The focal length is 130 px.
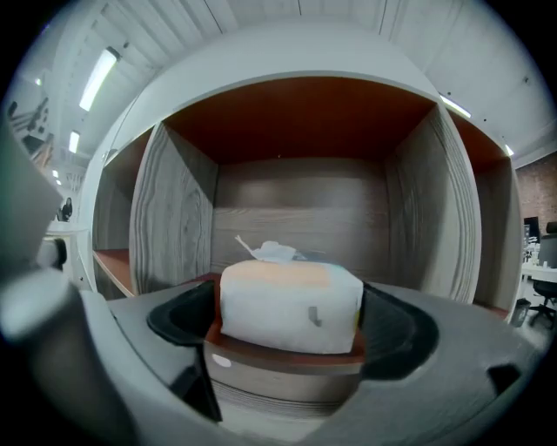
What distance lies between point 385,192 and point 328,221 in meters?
0.110

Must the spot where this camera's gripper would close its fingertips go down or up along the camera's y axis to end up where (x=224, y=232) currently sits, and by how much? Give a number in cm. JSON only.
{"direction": "up", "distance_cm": 3.2}

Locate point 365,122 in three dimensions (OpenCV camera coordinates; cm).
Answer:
(9.9, -11.3, 11.5)

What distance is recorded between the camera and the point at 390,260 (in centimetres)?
16.2

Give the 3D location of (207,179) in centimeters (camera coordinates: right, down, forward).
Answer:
(-12.3, -6.9, 20.4)

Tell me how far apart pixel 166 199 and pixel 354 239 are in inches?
10.44

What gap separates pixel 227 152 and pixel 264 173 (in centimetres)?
7.1

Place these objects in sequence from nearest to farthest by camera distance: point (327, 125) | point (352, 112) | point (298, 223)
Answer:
point (352, 112) → point (327, 125) → point (298, 223)

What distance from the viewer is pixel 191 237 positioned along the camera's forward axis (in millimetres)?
175

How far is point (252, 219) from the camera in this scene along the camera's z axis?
21.4cm

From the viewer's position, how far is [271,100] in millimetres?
103

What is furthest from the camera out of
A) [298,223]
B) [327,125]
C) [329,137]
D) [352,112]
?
[298,223]

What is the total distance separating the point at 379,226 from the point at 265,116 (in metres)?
0.220

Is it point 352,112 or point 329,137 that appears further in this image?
point 329,137

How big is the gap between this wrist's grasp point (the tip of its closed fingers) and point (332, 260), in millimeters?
120

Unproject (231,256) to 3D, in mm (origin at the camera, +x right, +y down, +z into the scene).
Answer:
(-81, 63, 215)

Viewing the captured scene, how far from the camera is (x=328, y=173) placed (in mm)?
198

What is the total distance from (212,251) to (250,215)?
98 mm

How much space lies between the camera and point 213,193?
0.225 m

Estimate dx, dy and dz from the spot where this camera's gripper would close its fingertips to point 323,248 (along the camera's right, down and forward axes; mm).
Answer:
(74, -9, 85)

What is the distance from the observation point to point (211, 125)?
130 mm

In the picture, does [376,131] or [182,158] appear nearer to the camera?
[376,131]

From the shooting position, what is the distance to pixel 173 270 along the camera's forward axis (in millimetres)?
141

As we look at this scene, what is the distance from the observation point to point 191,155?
16.1 cm

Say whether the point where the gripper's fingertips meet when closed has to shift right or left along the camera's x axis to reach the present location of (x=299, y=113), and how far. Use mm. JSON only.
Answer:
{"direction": "right", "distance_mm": 29}

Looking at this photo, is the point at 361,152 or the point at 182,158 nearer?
the point at 182,158

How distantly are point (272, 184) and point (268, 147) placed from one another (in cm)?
5.8
